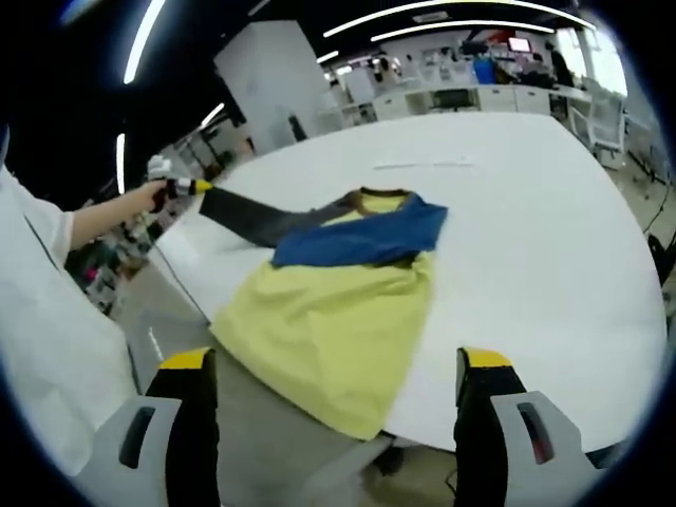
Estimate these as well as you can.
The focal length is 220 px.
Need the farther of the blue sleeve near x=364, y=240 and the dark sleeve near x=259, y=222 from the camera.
dark sleeve

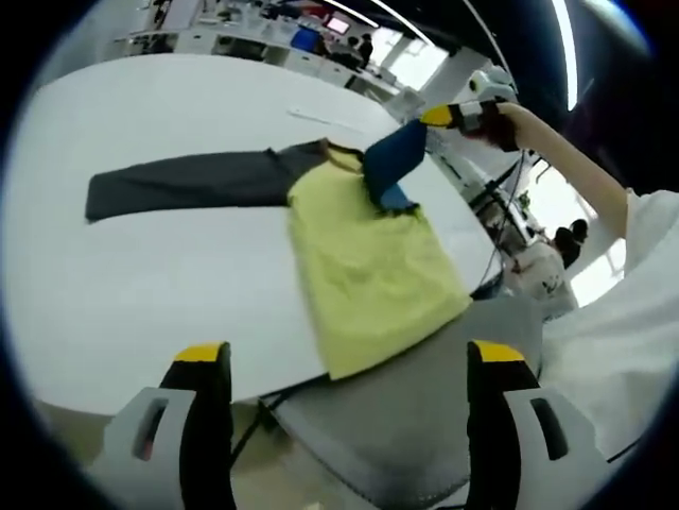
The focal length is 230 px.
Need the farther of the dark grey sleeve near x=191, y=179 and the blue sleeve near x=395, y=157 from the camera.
blue sleeve

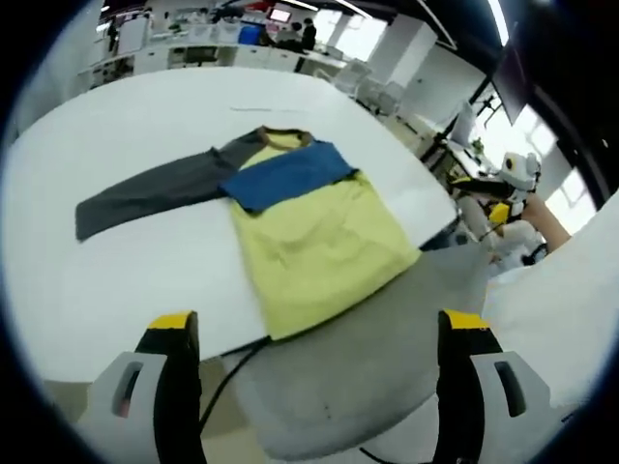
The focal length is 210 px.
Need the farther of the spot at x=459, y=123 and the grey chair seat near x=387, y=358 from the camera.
spot at x=459, y=123

